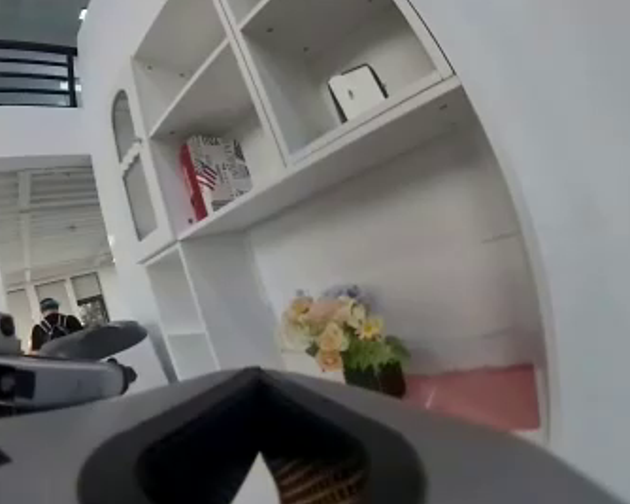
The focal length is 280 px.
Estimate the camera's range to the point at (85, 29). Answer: It's roughly 156.8 centimeters from the lens.
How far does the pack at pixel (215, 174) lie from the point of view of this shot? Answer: Close to 73.4 centimeters.
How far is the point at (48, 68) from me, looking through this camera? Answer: About 160.3 centimeters from the camera.
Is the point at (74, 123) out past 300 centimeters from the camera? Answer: No.
